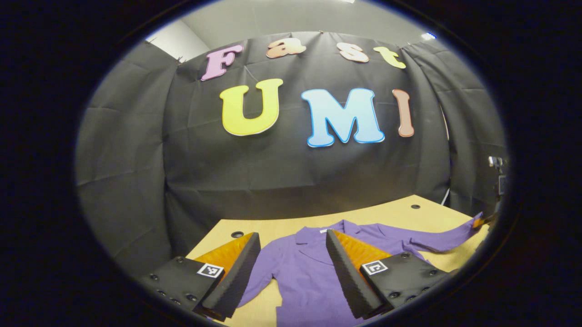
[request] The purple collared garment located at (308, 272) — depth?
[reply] 30.3 cm
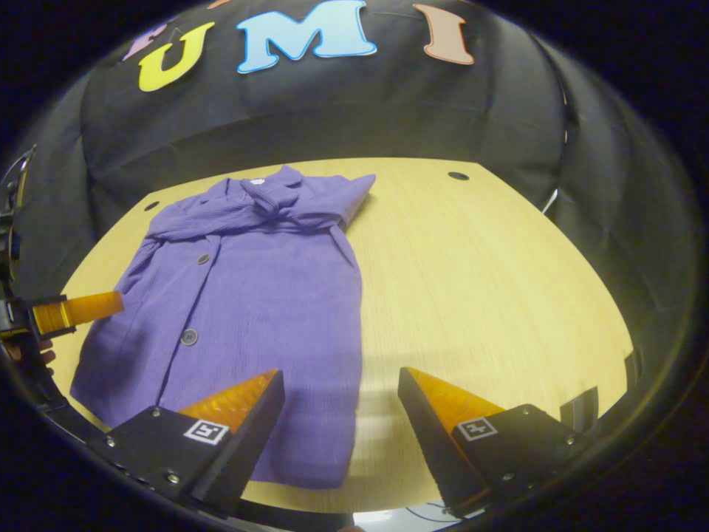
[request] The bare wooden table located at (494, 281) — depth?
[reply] 25.1 cm
